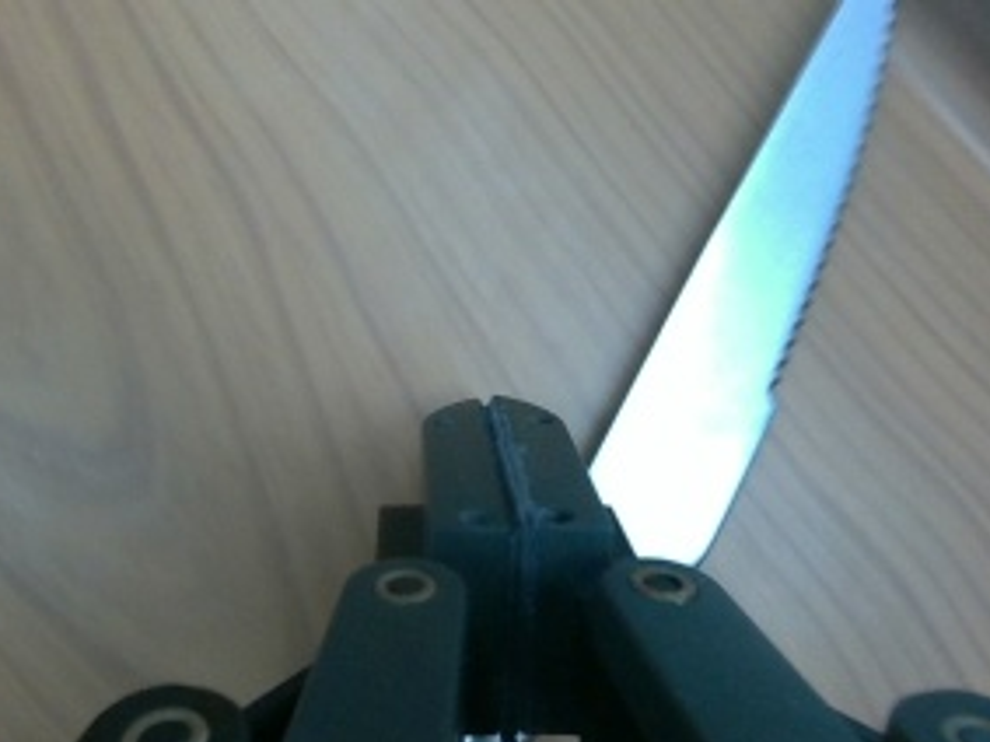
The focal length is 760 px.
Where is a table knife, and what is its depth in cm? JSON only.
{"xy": [739, 330], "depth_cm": 11.4}
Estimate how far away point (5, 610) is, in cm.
11.3
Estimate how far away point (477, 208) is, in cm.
11.6
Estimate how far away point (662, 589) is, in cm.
6.9
